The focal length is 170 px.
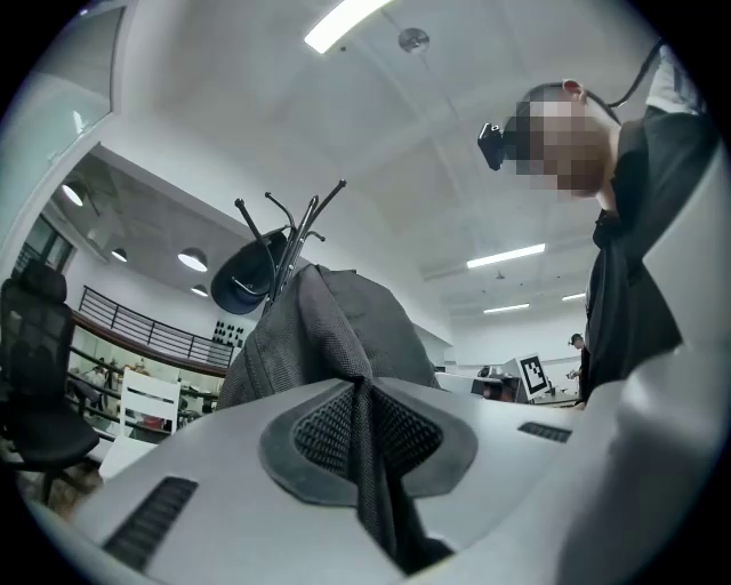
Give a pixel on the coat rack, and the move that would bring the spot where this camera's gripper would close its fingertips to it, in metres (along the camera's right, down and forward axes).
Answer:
(291,235), offset (-0.216, -0.217, 0.359)

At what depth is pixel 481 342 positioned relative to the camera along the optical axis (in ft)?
16.082

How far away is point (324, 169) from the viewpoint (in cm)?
210.6

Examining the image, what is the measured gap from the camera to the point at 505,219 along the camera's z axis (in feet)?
7.839

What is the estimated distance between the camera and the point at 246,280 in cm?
40.9

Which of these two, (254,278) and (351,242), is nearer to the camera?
(254,278)

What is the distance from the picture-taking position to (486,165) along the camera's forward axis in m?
1.746

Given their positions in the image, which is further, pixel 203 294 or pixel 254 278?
pixel 203 294

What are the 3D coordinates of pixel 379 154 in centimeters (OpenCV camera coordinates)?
(22.4, -185.8, 196.6)

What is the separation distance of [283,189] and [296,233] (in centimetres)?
170.8

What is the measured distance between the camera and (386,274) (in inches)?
114.67

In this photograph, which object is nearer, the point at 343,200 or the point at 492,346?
the point at 343,200

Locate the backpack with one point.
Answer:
(331, 330)

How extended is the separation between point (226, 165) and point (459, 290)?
532.0 cm

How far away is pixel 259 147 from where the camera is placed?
4.712 ft

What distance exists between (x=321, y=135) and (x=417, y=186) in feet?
5.038

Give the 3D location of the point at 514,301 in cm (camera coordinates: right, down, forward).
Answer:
(470.8, 28.1, 435.7)

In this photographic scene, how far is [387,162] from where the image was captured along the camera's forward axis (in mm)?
2059

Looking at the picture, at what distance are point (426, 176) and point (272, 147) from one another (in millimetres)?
2079
